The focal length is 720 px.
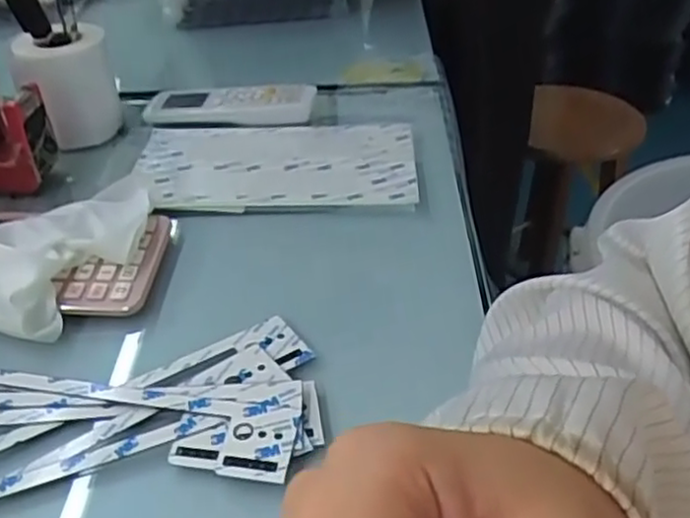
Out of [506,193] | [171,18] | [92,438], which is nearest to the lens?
[92,438]

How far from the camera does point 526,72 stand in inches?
48.06

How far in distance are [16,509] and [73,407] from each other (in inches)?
2.42

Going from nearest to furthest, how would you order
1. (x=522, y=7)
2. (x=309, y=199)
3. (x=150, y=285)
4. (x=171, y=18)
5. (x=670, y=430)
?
(x=670, y=430) < (x=150, y=285) < (x=309, y=199) < (x=171, y=18) < (x=522, y=7)

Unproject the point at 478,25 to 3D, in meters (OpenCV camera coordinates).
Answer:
(0.192, -0.338, 1.065)

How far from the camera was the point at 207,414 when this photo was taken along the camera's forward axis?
38.0 centimetres

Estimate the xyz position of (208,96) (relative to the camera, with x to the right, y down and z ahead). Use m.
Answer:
(-0.129, -0.153, 0.669)

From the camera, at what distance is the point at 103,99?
0.659m

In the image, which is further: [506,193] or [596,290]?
[506,193]

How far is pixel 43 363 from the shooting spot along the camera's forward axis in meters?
0.441

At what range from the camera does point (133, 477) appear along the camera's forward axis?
0.355 meters

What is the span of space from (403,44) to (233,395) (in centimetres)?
88.9

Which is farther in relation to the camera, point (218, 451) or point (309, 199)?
point (309, 199)

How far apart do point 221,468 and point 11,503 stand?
4.18 inches

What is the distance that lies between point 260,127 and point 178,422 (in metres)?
0.333

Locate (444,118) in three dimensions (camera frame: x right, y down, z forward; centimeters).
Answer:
(8.7, -12.5, 65.1)

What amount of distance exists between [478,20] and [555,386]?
94.3 cm

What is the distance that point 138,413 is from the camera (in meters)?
0.383

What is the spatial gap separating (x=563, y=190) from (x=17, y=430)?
1137mm

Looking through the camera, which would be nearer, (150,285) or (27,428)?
(27,428)

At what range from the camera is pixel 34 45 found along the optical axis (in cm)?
61.0

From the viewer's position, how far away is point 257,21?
3.024 ft

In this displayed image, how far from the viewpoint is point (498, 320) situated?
0.388 metres
